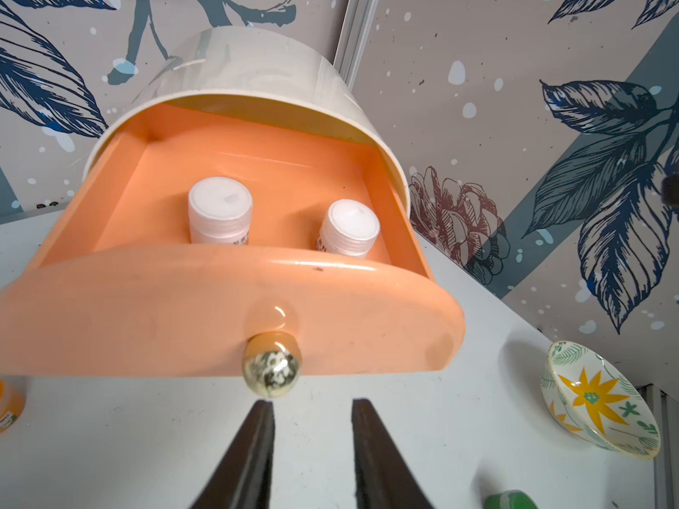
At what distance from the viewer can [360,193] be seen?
235mm

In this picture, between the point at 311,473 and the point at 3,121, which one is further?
the point at 3,121

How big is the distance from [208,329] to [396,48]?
61.2 cm

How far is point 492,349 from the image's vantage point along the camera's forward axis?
436 mm

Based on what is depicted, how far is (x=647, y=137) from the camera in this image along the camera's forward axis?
39.7cm

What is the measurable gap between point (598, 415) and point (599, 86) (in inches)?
15.71

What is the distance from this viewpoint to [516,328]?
18.93 inches

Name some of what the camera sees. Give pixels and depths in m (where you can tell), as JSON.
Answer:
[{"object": "chest", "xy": [248, 67]}, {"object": "peach drawer", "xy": [178, 318], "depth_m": 0.091}]

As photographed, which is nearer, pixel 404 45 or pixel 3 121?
pixel 3 121

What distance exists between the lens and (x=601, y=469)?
0.365 meters

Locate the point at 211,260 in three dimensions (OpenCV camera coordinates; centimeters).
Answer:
(-3.8, 0.2, 8.0)

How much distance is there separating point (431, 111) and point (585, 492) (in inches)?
21.38

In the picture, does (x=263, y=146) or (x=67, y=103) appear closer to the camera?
(x=263, y=146)

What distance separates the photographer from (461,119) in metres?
0.520

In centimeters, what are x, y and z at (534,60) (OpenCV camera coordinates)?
(27.8, -26.2, 43.3)

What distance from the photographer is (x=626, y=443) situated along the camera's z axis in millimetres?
358

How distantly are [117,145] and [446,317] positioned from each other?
0.645ft

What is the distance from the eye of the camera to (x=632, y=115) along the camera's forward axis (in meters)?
0.397
